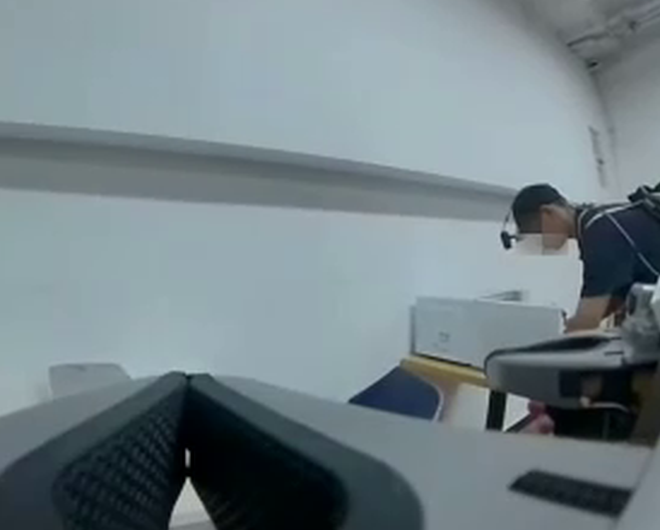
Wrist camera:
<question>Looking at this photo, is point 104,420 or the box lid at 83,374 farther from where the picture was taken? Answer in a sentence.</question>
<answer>When point 104,420 and the box lid at 83,374 are compared by camera distance, the farther is the box lid at 83,374.</answer>
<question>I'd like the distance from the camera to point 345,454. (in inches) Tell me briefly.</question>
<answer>The z-distance from the camera to point 345,454 is 3.1 inches.</answer>
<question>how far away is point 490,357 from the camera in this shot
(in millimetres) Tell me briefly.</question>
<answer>Point 490,357 has a depth from the camera of 303 millimetres.</answer>
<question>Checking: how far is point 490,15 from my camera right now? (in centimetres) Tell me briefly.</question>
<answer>The camera sees point 490,15 at a depth of 216.8 centimetres.</answer>
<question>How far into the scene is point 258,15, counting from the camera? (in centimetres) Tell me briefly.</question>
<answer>Point 258,15 appears at a camera distance of 103.9 centimetres.</answer>
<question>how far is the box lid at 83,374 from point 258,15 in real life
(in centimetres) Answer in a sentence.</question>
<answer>The real-world distance between point 258,15 and the box lid at 83,374 is approximately 122.3 centimetres.</answer>
